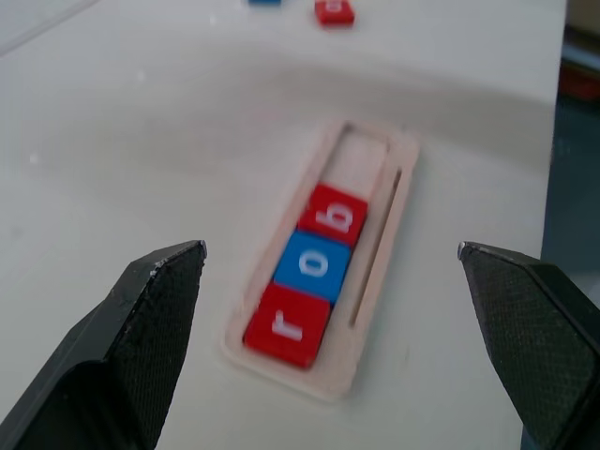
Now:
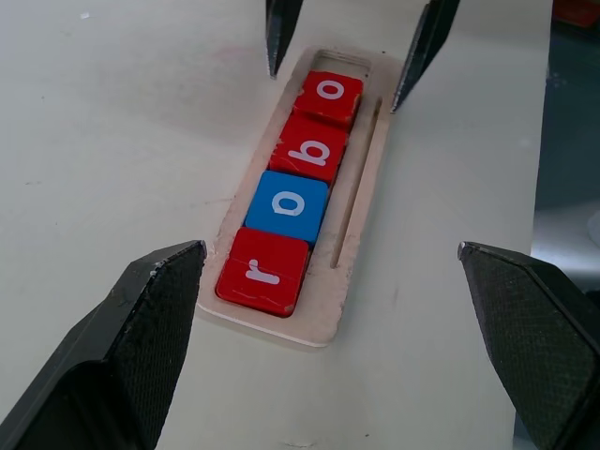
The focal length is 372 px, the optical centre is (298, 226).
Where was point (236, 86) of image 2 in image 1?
[270, 151]
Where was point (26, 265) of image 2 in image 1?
[72, 302]
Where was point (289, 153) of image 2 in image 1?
[316, 217]
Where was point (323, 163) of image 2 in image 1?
[346, 229]
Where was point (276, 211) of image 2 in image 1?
[302, 270]
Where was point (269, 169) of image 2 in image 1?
[297, 231]
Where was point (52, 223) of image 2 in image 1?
[98, 264]
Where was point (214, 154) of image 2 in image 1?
[247, 211]
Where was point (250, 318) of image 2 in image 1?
[273, 369]
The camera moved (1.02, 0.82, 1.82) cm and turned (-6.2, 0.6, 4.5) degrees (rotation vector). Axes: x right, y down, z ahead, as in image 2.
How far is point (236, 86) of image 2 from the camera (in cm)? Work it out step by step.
Match in image 1: (270, 151)
Lens distortion: small
Corrected for the turn = (270, 151) rotated by (6.2, -0.6, -4.5) degrees = (258, 111)
Disparity in y = 111 - 86 = 25 px
Pixels from centre = 111 - 226 = -115 px
Depth = (focal length × move down - pixels from centre × move ahead) / disparity = (372 × 0.82 - (-115) × 1.82) / 25 = (305.04 - (-209.3)) / 25 = 514.34 / 25 = 20.6 cm
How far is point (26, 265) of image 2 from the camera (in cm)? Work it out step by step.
Match in image 1: (72, 302)
Lens distortion: small
Corrected for the turn = (72, 302) rotated by (6.2, -0.6, -4.5) degrees = (76, 279)
Disparity in x = 76 - 26 = 50 px
Pixels from centre = 76 - 298 = -222 px
Depth = (focal length × move right - pixels from centre × move ahead) / disparity = (372 × 1.02 - (-222) × 1.82) / 50 = (379.44 - (-404.04)) / 50 = 783.48 / 50 = 15.7 cm
